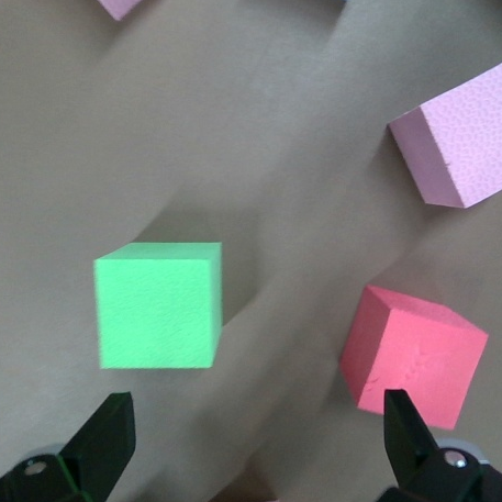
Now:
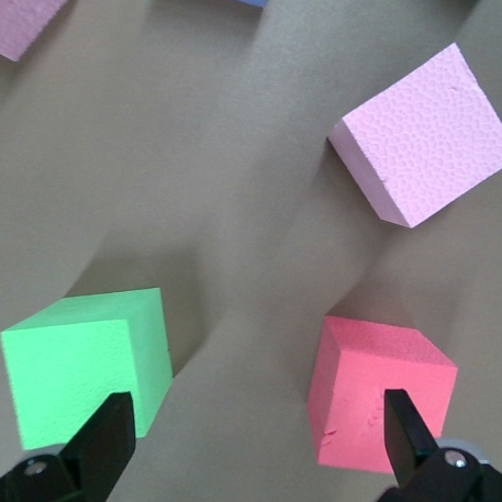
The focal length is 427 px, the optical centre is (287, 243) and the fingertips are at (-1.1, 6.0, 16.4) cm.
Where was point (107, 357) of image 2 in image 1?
[187, 292]
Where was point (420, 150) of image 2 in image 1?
[481, 141]
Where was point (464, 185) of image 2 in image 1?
out of view
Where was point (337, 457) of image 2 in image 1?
[376, 403]
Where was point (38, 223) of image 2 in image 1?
[120, 169]
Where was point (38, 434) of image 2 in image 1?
[116, 355]
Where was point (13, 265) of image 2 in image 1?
[91, 205]
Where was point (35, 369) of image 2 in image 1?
[122, 296]
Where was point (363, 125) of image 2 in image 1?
[436, 114]
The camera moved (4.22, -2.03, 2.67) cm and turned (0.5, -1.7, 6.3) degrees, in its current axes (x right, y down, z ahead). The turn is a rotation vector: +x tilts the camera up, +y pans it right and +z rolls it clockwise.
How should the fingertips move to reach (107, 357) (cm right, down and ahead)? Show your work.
Match in image 1: (187, 292)
Lens distortion: small
With the camera's turn undone = (187, 292) rotated by (-0.5, 1.7, -6.3) degrees = (206, 305)
Disparity in x = 206 - 107 = 99 px
Pixels from centre = 206 - 287 = -81 px
Depth = (focal length · move right - pixels from centre · move ahead) / disparity = (427 · 4.22 - (-81) · 2.67) / 99 = (1801.94 - (-216.27)) / 99 = 2018.21 / 99 = 20.4 cm
Right of the camera = (x - centre x) · depth / focal length = (107 - 287) · 20.4 / 427 = -8.6 cm
Down from the camera = (y - centre y) · depth / focal length = (357 - 243) · 20.4 / 427 = 5.4 cm
Offset = (right, down, depth) - fingertips = (-8.6, 5.4, 20.4) - (-1.1, 6.0, 16.4) = (-7.5, -0.6, 4.0) cm
Between the fingers? no
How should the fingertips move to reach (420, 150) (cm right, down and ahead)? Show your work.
Match in image 1: (481, 141)
Lens distortion: small
With the camera's turn undone = (481, 141) rotated by (-0.5, 1.7, -6.3) degrees = (484, 122)
Disparity in x = 484 - 420 = 64 px
Pixels from centre = 484 - 287 = 197 px
Depth = (focal length · move right - pixels from centre · move ahead) / disparity = (427 · 4.22 - 197 · 2.67) / 64 = (1801.94 - 525.99) / 64 = 1275.95 / 64 = 19.9 cm
Right of the camera = (x - centre x) · depth / focal length = (420 - 287) · 19.9 / 427 = 6.2 cm
Down from the camera = (y - centre y) · depth / focal length = (150 - 243) · 19.9 / 427 = -4.3 cm
Offset = (right, down, depth) - fingertips = (6.2, -4.3, 19.9) - (-1.1, 6.0, 16.4) = (7.3, -10.3, 3.5) cm
Between the fingers? no
